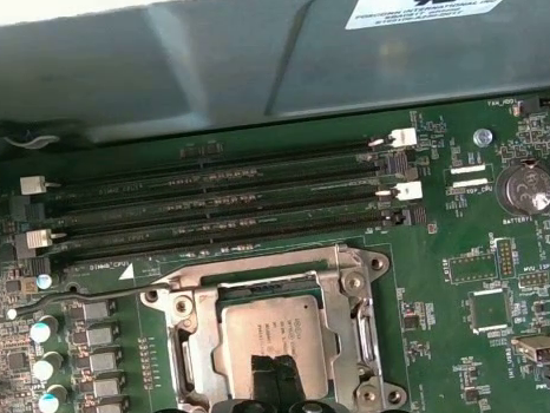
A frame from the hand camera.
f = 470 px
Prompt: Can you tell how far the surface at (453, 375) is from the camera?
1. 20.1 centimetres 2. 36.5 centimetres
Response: 1.

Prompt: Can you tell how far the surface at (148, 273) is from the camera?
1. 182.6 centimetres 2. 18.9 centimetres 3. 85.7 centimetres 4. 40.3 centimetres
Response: 2.

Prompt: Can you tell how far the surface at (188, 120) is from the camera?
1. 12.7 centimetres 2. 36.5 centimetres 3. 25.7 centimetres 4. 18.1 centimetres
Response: 4.

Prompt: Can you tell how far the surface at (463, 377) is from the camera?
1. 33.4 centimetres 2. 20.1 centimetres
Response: 2.

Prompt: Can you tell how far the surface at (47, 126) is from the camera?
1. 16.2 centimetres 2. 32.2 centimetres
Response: 1.

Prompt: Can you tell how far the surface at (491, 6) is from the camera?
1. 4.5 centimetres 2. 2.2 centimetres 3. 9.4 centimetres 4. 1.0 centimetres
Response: 3.

